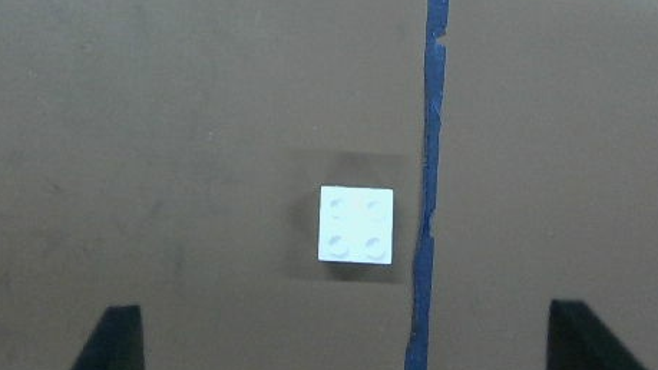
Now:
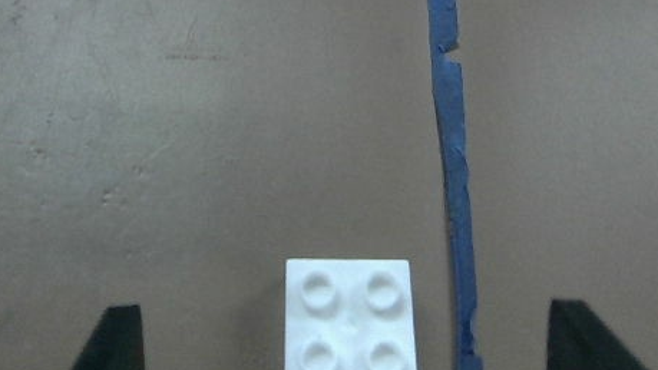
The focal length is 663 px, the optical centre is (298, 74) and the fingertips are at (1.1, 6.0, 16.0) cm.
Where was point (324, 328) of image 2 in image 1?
[340, 227]
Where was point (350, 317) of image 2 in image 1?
[355, 222]
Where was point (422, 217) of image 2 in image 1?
[406, 154]
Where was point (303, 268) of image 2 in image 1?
[330, 193]
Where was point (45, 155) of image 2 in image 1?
[170, 106]
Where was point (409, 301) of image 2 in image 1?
[390, 215]
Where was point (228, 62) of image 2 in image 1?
[284, 41]
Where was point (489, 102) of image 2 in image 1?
[462, 76]
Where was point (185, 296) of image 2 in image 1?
[259, 197]
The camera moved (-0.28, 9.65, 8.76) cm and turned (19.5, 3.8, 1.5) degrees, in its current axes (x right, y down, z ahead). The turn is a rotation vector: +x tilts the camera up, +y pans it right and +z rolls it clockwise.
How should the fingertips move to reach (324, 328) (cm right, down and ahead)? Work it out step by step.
Same point in image 1: (340, 227)
Lens distortion: small
Without the rotation = (340, 227) rotated by (-19.5, -3.8, -1.5) degrees = (306, 495)
Parallax in y = 495 - 328 = 167 px
Pixels from centre = 495 - 74 = 421 px
Depth = (focal length × move down - pixels from centre × move ahead) / parallax = (663 × 9.65 - 421 × 8.76) / 167 = (6397.95 - 3687.96) / 167 = 2709.99 / 167 = 16.2 cm
Right of the camera = (x - centre x) × depth / focal length = (324 - 298) × 16.2 / 663 = 0.6 cm
Down from the camera = (y - centre y) × depth / focal length = (328 - 74) × 16.2 / 663 = 6.2 cm
From the fingertips = (right, down, depth) - fingertips = (0.6, 6.2, 16.2) - (1.1, 6.0, 16.0) = (-0.5, 0.2, 0.2) cm
Would the fingertips close on that exact spot? yes
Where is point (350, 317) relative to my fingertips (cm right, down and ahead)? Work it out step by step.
Same point in image 1: (355, 222)
Lens distortion: small
Without the rotation = (355, 222) rotated by (-19.5, -3.8, -1.5) degrees = (323, 487)
Parallax in y = 487 - 317 = 170 px
Pixels from centre = 487 - 74 = 413 px
Depth = (focal length × move down - pixels from centre × move ahead) / parallax = (663 × 9.65 - 413 × 8.76) / 170 = (6397.95 - 3617.88) / 170 = 2780.07 / 170 = 16.4 cm
Right of the camera = (x - centre x) × depth / focal length = (350 - 298) × 16.4 / 663 = 1.3 cm
Down from the camera = (y - centre y) × depth / focal length = (317 - 74) × 16.4 / 663 = 6.0 cm
From the fingertips = (right, down, depth) - fingertips = (1.3, 6.0, 16.4) - (1.1, 6.0, 16.0) = (0.2, 0.0, 0.4) cm
Would the fingertips close on that exact spot? yes
